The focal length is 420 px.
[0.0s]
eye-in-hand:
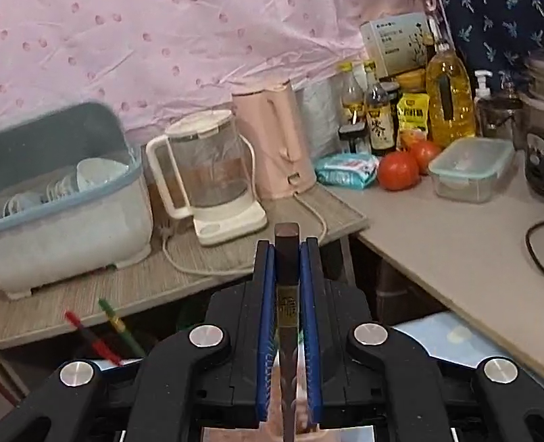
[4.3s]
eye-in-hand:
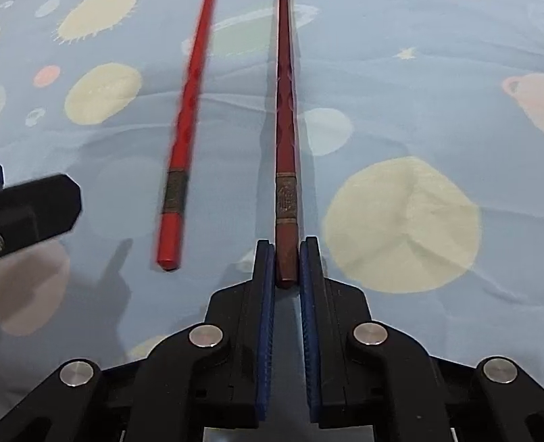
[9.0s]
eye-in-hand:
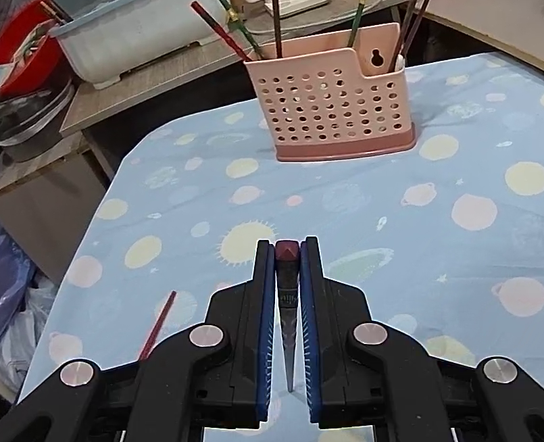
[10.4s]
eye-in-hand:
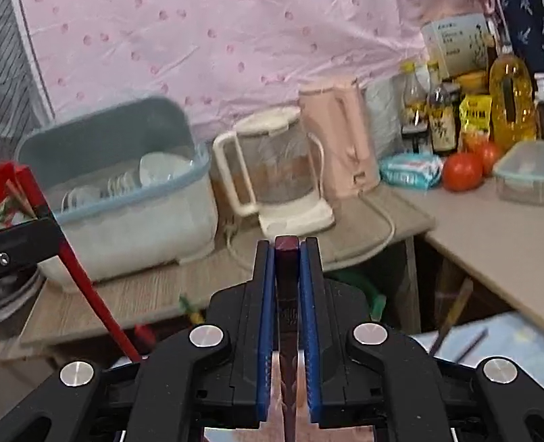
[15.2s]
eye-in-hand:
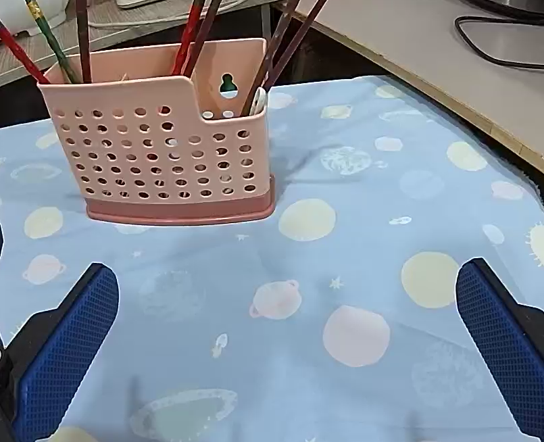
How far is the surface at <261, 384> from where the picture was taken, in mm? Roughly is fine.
274 mm.
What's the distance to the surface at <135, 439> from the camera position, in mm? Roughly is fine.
246 mm.
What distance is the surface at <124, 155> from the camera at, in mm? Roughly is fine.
331 mm.
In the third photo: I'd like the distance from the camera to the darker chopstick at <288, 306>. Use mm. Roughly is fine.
127 mm.
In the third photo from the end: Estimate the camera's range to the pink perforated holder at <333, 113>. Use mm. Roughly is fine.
490 mm.
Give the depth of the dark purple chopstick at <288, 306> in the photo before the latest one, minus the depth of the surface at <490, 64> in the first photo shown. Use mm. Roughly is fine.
-915 mm.
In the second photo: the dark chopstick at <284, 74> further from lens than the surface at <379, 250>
Yes.
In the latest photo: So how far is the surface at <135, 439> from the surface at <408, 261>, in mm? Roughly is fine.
251 mm.
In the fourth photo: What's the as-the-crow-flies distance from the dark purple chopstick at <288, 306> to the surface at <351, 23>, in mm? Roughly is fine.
998 mm.
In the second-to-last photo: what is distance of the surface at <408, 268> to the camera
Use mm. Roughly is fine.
833 mm.
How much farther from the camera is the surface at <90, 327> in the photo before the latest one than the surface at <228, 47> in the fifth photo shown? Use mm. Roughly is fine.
358 mm.
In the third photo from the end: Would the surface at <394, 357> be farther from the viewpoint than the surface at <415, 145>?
No.
